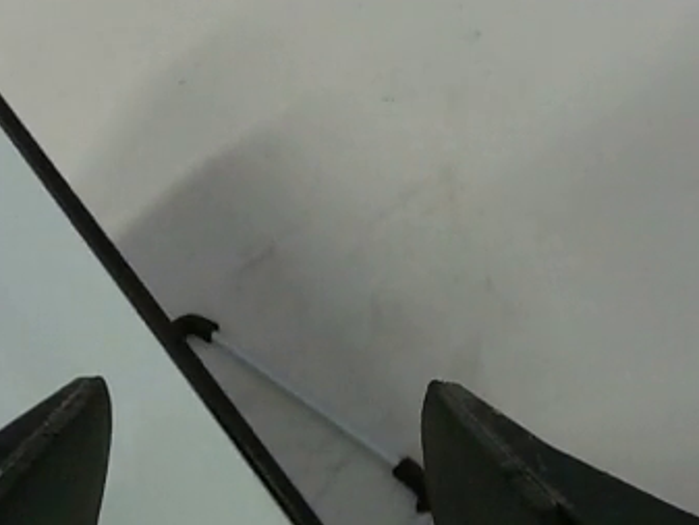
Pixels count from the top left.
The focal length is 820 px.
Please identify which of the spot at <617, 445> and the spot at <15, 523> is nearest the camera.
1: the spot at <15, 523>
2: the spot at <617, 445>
1

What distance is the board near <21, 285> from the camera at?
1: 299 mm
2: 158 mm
1

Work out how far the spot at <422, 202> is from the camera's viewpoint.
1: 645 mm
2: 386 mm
2

